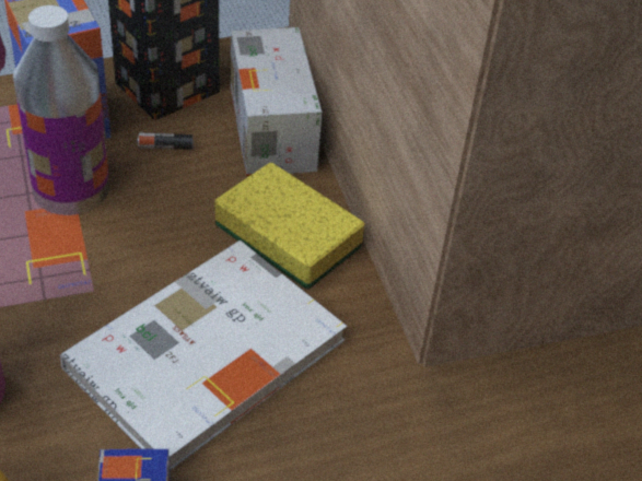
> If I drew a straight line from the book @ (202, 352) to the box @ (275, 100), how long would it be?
Roughly 25 centimetres
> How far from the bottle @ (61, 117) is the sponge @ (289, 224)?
Roughly 21 centimetres
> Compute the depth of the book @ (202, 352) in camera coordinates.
Roughly 82 centimetres
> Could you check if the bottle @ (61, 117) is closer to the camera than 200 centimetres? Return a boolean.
True
